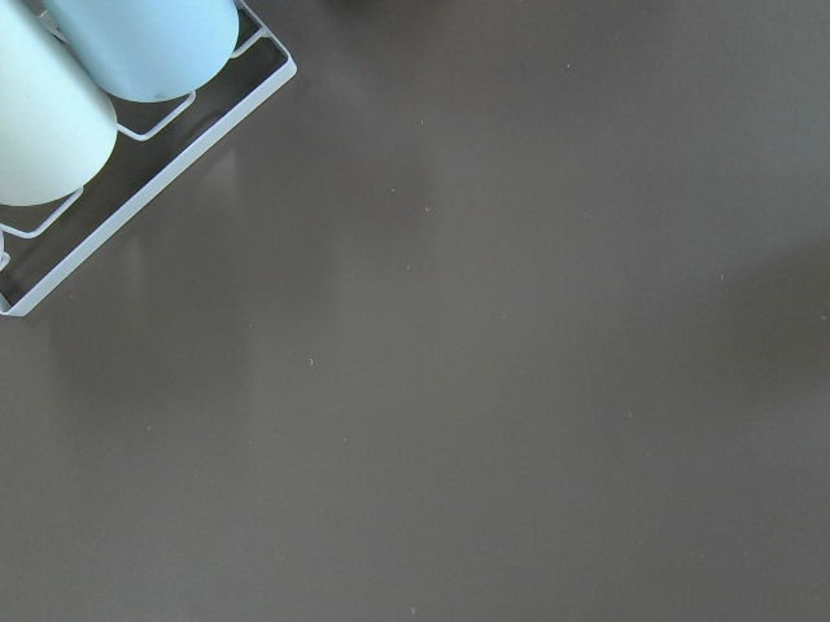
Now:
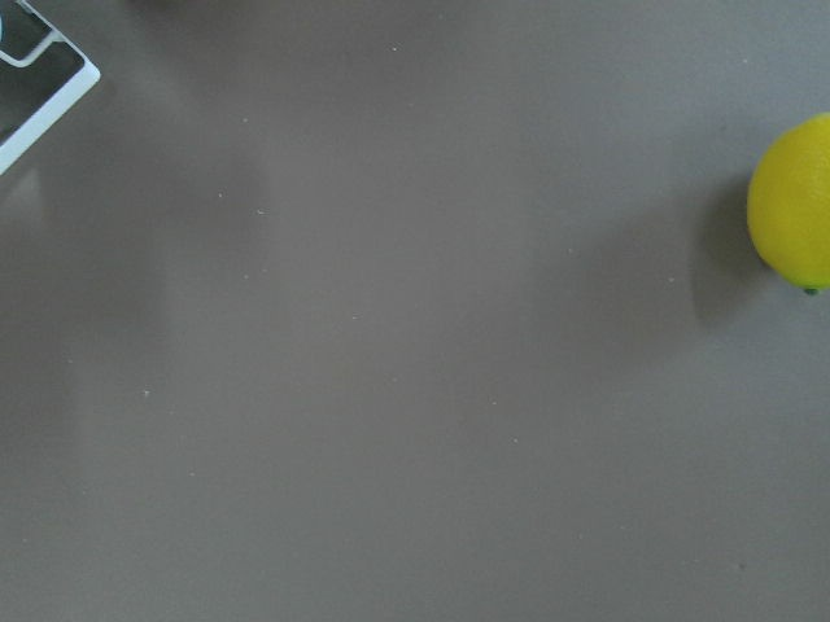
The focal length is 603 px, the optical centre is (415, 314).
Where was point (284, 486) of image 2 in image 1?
[422, 462]
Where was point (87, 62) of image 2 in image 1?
[289, 58]
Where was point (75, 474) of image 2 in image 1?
[242, 425]
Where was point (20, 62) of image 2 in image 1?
[232, 54]
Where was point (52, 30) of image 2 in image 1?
[262, 27]
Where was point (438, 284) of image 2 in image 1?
[586, 293]
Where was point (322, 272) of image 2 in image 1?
[477, 270]
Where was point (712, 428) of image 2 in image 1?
out of view
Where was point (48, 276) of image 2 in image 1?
[236, 247]
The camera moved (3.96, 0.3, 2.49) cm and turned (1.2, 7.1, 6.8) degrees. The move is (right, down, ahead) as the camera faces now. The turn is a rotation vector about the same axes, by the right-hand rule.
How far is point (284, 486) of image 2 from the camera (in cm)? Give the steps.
In image 1: (422, 462)
Lens distortion: small
With the camera's turn undone = (422, 462) rotated by (-1.2, -7.1, -6.8) degrees = (365, 479)
Disparity in x = 365 - 284 = 81 px
Pixels from centre = 365 - 415 = -50 px
Depth = (focal length * move right - pixels from centre * move ahead) / disparity = (603 * 3.96 - (-50) * 2.49) / 81 = (2387.88 - (-124.5)) / 81 = 2512.38 / 81 = 31.0 cm
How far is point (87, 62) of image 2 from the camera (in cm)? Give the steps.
In image 1: (289, 58)
Lens distortion: small
With the camera's turn undone = (289, 58) rotated by (-1.2, -7.1, -6.8) degrees = (180, 85)
Disparity in x = 180 - 87 = 93 px
Pixels from centre = 180 - 415 = -235 px
Depth = (focal length * move right - pixels from centre * move ahead) / disparity = (603 * 3.96 - (-235) * 2.49) / 93 = (2387.88 - (-585.15)) / 93 = 2973.03 / 93 = 32.0 cm
